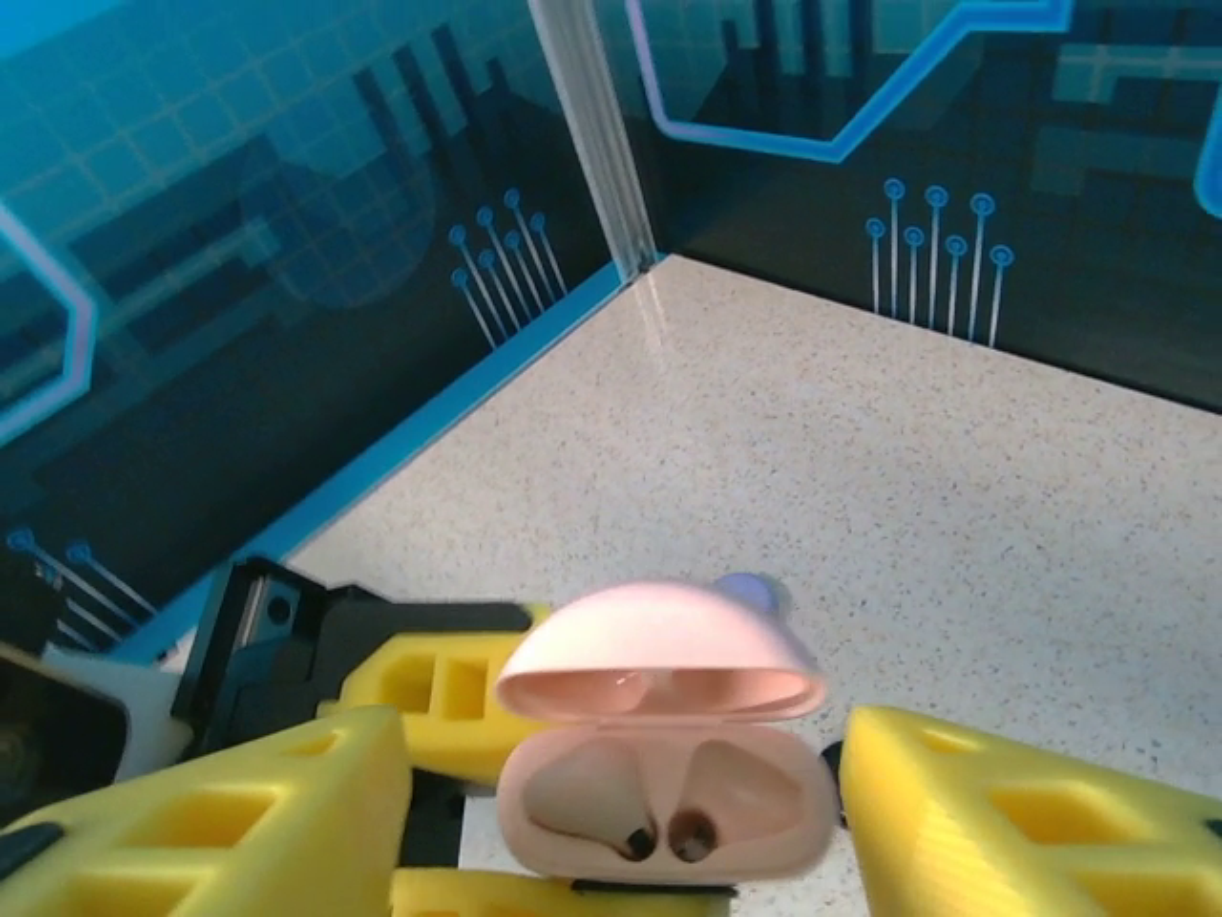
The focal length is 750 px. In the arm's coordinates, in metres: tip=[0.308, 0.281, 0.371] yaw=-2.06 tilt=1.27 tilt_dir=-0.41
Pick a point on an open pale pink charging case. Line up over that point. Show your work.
Open pale pink charging case: at (669, 784)
Where the gripper would land: (653, 793)
Error right in the picture ~ 0.003 m
Error up in the picture ~ 0.001 m
Picture right, in the arm's axes = (cos(yaw), sin(yaw)) = (cos(-2.06), sin(-2.06)) = (-0.470, -0.883)
Picture up, in the arm's axes = (-sin(yaw), cos(yaw)) = (0.883, -0.470)
Move = error right * picture right + error up * picture up = 0.003 * (-0.470, -0.883) + 0.001 * (0.883, -0.470) = (-0.001, -0.003) m
New position = tip + move = (0.308, 0.281) + (-0.001, -0.003) = (0.307, 0.278) m
Length of the move = sqrt((-0.001)**2 + (-0.003)**2) = 0.003 m
Lined up before the move (within 0.02 m)? 0.003 < 0.02, so yes
